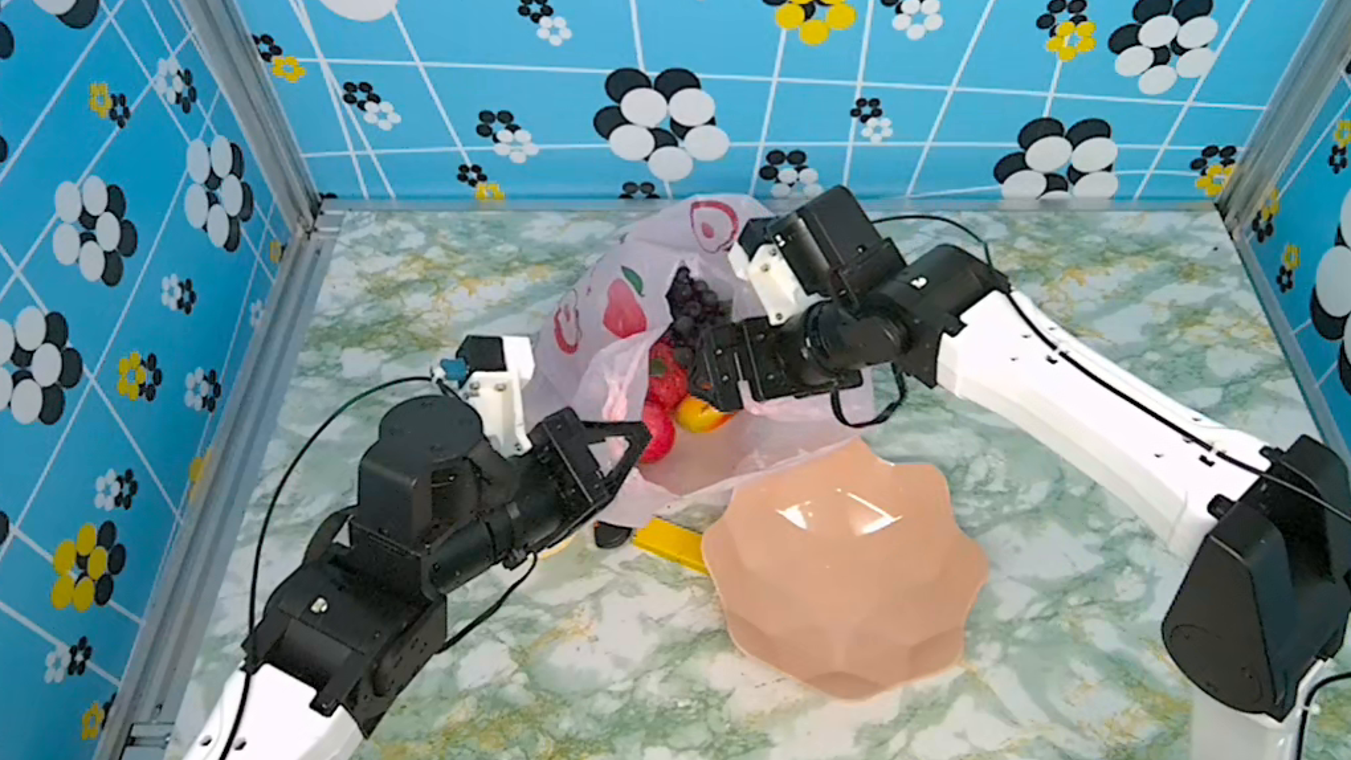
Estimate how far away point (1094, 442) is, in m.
0.537
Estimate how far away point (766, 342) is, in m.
0.753
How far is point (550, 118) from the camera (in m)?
1.181
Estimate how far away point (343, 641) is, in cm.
50.9
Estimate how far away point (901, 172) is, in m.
1.244
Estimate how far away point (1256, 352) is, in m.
1.088
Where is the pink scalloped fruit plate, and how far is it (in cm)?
(853, 571), 92.7 cm
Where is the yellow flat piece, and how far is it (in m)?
(670, 542), 0.937 m
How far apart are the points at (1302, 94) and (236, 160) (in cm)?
121.6
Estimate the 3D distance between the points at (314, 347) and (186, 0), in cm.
38.6
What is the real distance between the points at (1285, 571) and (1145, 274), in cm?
74.0
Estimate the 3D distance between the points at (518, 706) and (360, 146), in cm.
69.9
